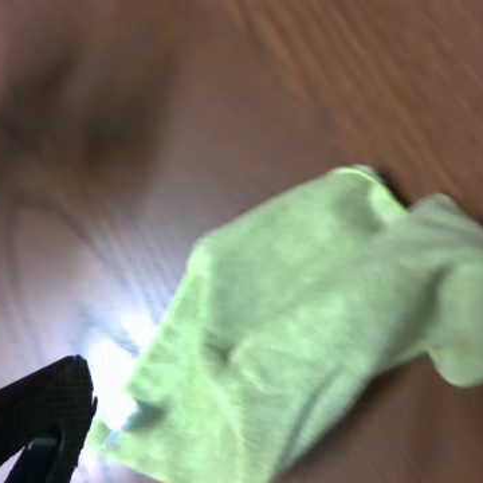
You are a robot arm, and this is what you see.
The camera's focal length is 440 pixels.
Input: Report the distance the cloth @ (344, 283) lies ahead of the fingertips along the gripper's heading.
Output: 11 centimeters ahead.
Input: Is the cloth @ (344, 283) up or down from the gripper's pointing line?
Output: Move the gripper down.
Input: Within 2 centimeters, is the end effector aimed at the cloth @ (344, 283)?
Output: No
